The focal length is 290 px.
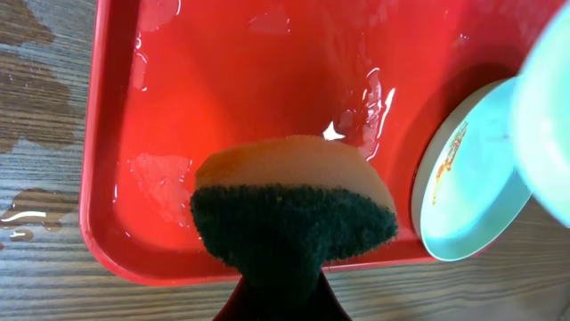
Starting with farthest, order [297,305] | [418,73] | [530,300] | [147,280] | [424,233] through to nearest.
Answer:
[530,300]
[424,233]
[418,73]
[147,280]
[297,305]

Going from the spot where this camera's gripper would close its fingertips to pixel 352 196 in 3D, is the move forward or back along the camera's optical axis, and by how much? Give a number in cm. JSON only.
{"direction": "back", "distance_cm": 2.4}

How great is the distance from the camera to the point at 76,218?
14.7cm

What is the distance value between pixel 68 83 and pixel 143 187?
0.059 metres

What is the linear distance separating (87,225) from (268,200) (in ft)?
0.379

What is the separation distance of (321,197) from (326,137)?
0.130 meters

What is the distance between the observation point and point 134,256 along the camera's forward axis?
0.158 m

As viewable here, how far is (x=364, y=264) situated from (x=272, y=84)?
0.548ft

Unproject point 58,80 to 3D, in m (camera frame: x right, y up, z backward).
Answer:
(-0.098, 0.035, -0.124)

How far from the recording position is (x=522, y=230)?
1.317 ft

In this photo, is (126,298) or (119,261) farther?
(126,298)

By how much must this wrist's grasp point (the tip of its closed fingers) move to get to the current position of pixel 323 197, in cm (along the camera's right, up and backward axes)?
(1.0, 2.5, 2.8)

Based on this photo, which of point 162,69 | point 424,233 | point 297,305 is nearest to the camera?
point 297,305

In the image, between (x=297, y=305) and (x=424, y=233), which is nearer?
(x=297, y=305)

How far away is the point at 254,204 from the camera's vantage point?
0.066 meters

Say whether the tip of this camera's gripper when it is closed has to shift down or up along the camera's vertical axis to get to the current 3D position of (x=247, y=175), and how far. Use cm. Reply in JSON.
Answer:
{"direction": "up", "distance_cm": 3.0}

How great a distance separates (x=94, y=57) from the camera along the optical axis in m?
0.113

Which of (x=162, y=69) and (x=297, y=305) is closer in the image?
(x=297, y=305)

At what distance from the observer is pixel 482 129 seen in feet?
0.873

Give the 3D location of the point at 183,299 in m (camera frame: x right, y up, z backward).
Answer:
(-0.070, -0.094, -0.195)

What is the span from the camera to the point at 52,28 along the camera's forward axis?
0.117 metres

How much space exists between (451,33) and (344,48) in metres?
0.093

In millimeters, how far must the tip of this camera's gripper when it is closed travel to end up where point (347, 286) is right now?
205

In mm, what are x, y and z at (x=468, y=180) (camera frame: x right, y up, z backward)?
(182, -19, -287)

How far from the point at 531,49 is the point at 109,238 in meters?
0.355

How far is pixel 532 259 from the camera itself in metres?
0.460

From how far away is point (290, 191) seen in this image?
0.066 meters
